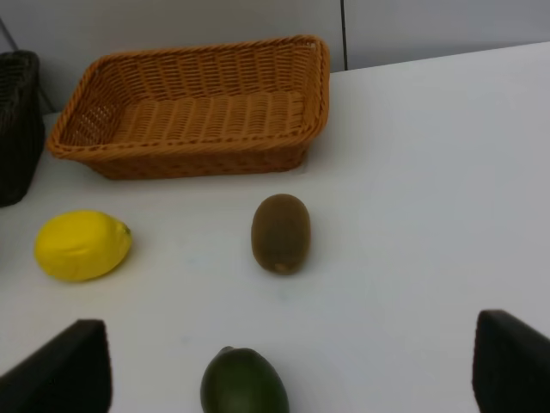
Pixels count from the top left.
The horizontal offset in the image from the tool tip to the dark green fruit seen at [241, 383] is 1.0 in left.
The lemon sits 14.6 in from the gripper's fingertips.
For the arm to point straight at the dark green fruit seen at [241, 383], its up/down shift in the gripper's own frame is 6.4 in down.
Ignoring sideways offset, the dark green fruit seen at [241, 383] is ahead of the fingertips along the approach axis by 6.9 in.
